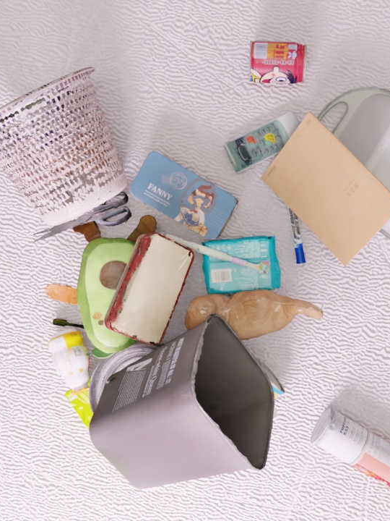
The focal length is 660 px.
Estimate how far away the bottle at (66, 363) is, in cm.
114.0
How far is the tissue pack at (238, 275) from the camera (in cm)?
112.9
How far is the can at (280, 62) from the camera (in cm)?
108.9
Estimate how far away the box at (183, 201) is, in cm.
111.8
